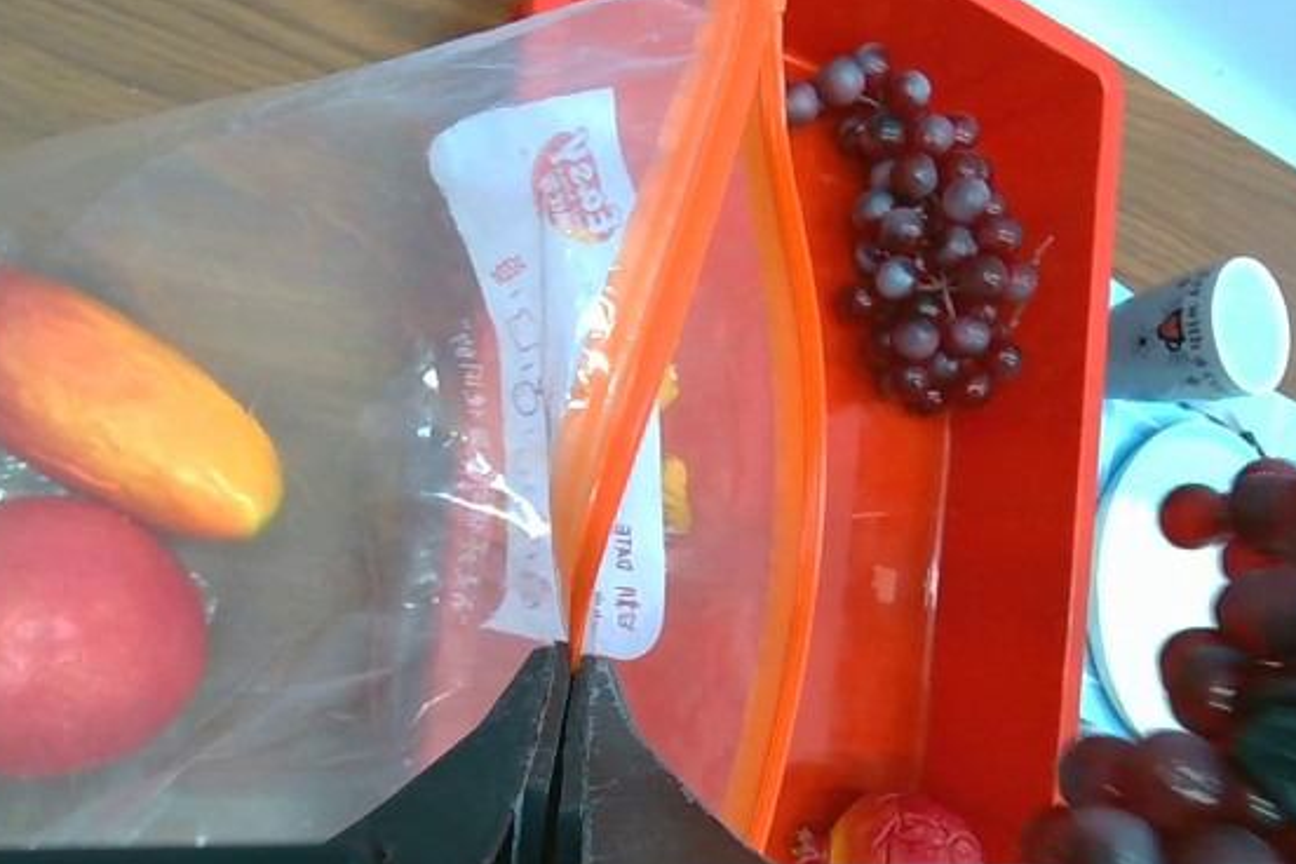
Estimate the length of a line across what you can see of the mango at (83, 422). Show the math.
True size ≈ 5.2 cm
Edges: (48, 476), (144, 331)
Size in the image = sqrt((144 - 48)^2 + (476 - 331)^2) = 174 px
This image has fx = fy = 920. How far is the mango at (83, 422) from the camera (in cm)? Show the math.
Depth = focal length * true size / size in the image = 920 * 5.2 / 174 = 27.5 cm
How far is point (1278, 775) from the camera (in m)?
0.187
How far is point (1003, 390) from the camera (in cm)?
44.7
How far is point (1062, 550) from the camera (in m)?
0.409
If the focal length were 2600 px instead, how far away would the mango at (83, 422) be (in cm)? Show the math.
Depth = focal length * true size / size in the image = 2600 * 5.2 / 174 = 77.7 cm
